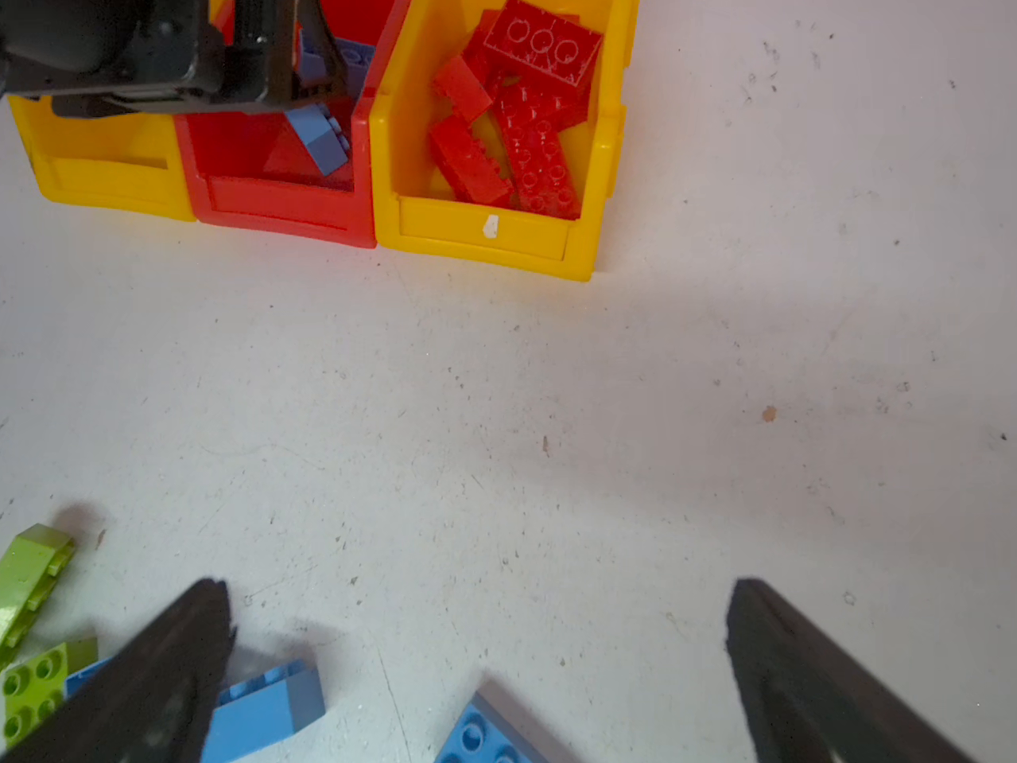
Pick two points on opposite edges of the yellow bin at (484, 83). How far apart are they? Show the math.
Actual span ≈ 12.0 cm
Opposite edges: (388, 67), (622, 107)
Apparent span = √((622 − 388)² + (107 − 67)²) = 237 px
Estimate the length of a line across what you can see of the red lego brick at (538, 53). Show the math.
Actual span ≈ 4.0 cm
Opposite edges: (529, 78), (555, 14)
Apparent span = √((555 − 529)² + (78 − 14)²) = 69 px
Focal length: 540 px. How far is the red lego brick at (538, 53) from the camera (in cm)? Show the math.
Depth = focal length × actual span / apparent span = 540 × 4.0 / 69 = 31.3 cm
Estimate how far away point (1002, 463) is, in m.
0.240
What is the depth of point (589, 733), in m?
0.225
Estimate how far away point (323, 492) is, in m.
0.282
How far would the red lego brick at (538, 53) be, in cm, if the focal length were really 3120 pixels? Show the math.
Depth = focal length × actual span / apparent span = 3120 × 4.0 / 69 = 180.9 cm
